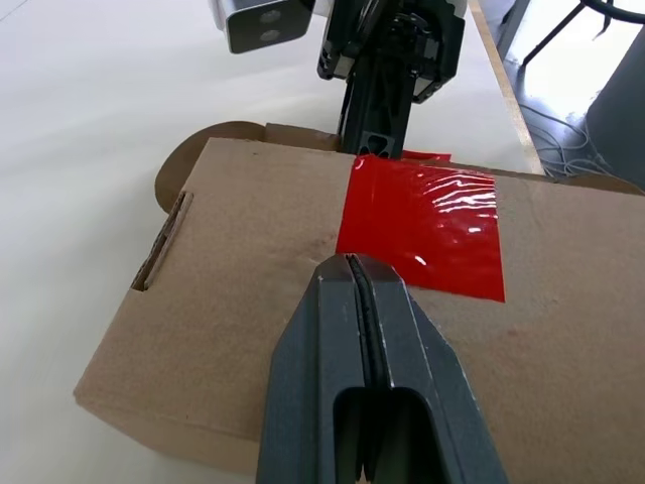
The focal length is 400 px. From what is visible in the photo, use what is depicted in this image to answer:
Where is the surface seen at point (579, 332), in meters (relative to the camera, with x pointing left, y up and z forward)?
(-0.064, -0.022, 0.097)

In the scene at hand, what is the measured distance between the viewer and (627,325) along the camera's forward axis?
9.8 cm

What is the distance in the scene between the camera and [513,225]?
0.11 metres

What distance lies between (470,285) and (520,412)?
3.2cm

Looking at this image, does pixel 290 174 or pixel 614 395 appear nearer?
pixel 614 395

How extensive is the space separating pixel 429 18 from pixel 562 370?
133mm

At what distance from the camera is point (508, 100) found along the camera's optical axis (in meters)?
0.25

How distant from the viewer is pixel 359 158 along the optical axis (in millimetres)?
128

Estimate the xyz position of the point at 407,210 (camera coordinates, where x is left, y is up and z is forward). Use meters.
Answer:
(-0.025, 0.010, 0.116)

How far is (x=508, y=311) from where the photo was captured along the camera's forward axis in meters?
0.10

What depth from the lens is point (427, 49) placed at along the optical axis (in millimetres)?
156

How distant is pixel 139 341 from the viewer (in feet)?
0.30

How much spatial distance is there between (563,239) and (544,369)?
0.04m

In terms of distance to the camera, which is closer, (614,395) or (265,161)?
(614,395)

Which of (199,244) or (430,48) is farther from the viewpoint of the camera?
(430,48)

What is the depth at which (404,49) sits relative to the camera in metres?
0.16

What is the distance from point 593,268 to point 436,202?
46 mm

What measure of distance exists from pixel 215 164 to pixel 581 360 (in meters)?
0.11

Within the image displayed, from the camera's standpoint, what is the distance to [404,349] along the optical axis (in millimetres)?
61

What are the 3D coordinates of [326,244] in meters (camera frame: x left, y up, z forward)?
(-0.001, 0.000, 0.109)
